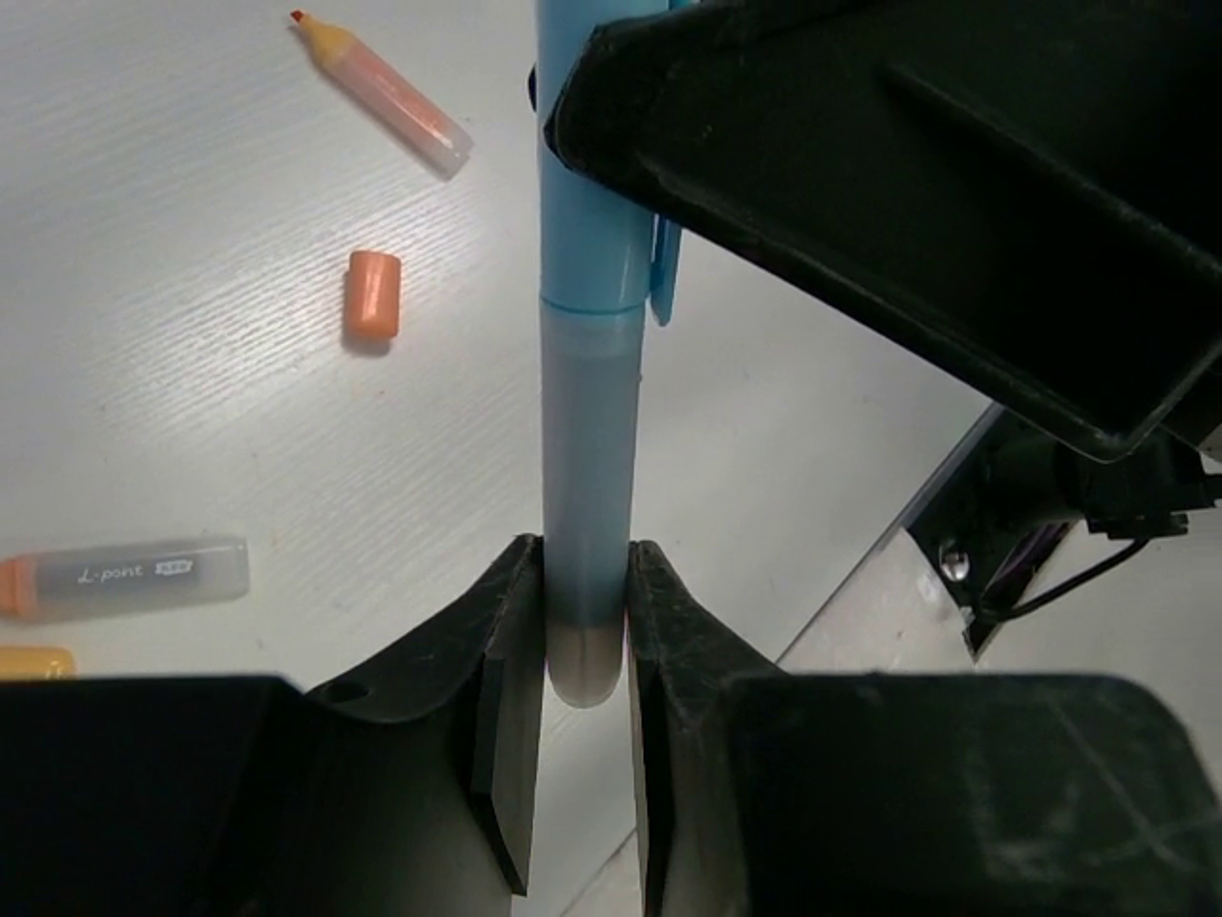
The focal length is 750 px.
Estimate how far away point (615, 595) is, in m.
0.108
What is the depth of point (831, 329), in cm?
50.0
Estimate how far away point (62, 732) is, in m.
0.034
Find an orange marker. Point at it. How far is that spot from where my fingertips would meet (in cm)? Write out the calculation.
Where the fingertips would meet: pixel (586, 551), depth ≈ 14.9 cm
Orange marker: pixel (375, 85), depth ≈ 36.8 cm
Forward = object depth - fingertip depth = 36.8 - 14.9 = 21.9 cm
Right of the fingertips ≈ -11.4 cm
Down from the fingertips ≈ -20.7 cm
Distance = sqrt(forward^2 + right^2 + down^2) = sqrt(21.9^2 + (-11.4)^2 + (-20.7)^2) = 32.2 cm
